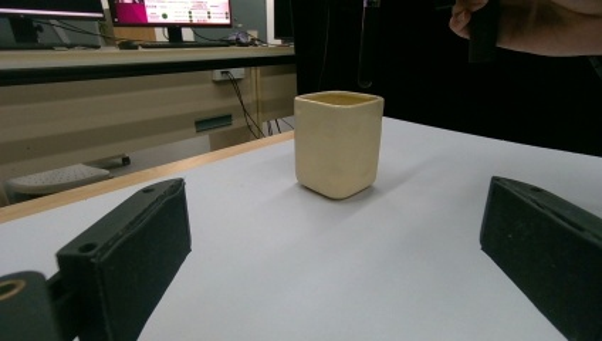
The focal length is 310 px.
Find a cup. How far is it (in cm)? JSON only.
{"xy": [337, 115], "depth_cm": 31.0}
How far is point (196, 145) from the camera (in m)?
2.357
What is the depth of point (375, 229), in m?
0.301
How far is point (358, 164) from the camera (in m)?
0.342
